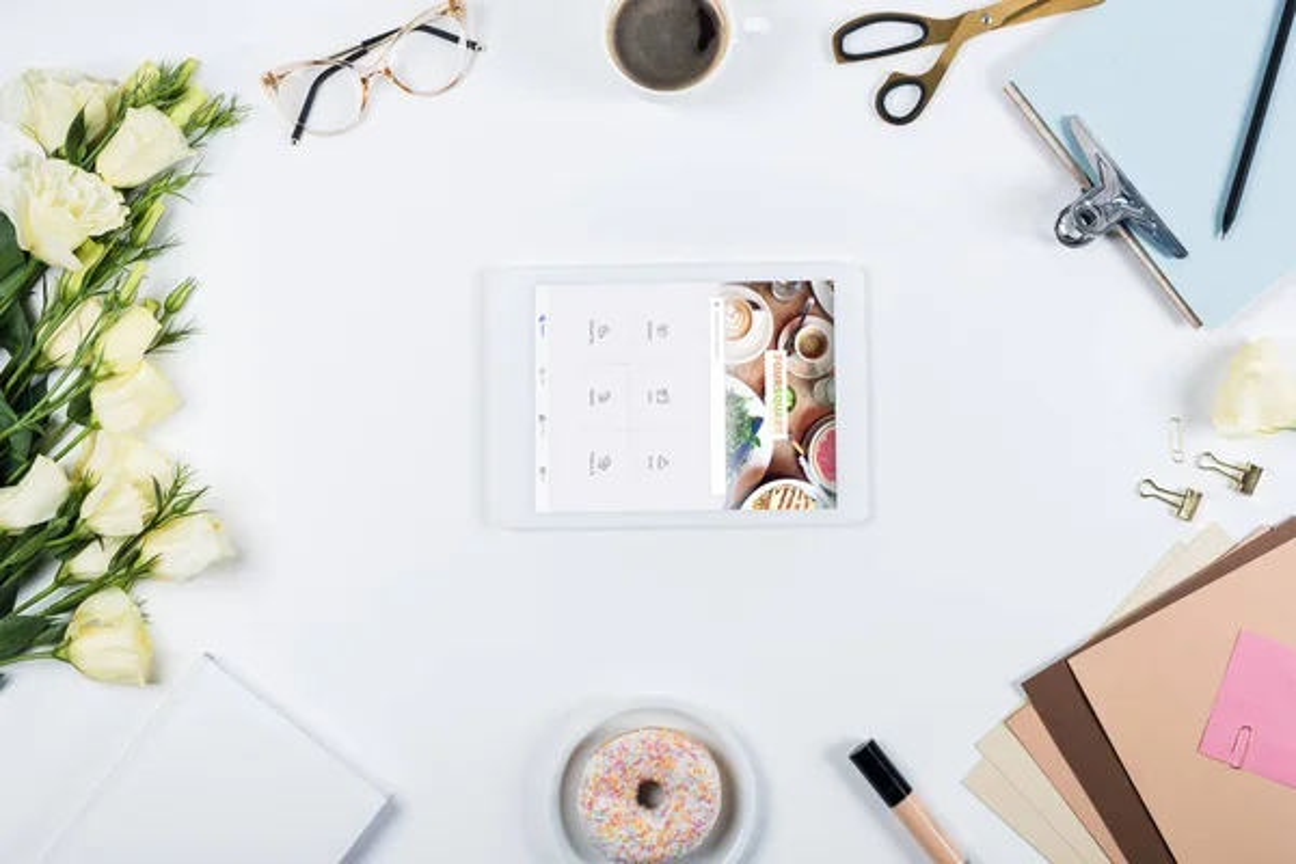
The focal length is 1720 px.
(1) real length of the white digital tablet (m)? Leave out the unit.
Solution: 0.207
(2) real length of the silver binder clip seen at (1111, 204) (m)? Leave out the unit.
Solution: 0.090
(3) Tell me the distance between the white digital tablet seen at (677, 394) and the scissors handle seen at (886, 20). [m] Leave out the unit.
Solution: 0.235
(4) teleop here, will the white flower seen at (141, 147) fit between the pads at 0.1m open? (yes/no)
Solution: Yes
